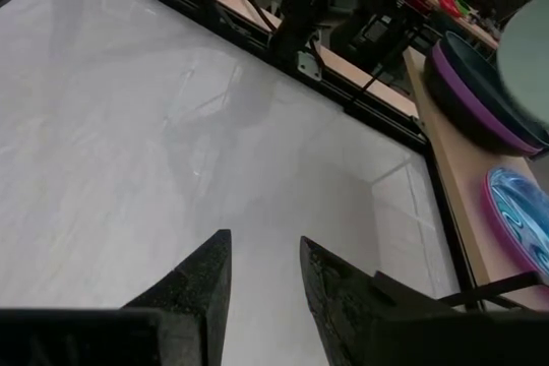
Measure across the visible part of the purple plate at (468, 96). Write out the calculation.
Physical size: about 16.1 cm
Edges: (432, 55), (526, 154)
Apparent size = sqrt((526 - 432)^2 + (154 - 55)^2) = 137 px
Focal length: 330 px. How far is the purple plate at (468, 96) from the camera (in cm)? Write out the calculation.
Distance = focal length * physical size / apparent size = 330 * 16.1 / 137 = 38.8 cm
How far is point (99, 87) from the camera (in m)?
0.37
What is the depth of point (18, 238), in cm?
26.0
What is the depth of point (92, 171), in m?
0.32
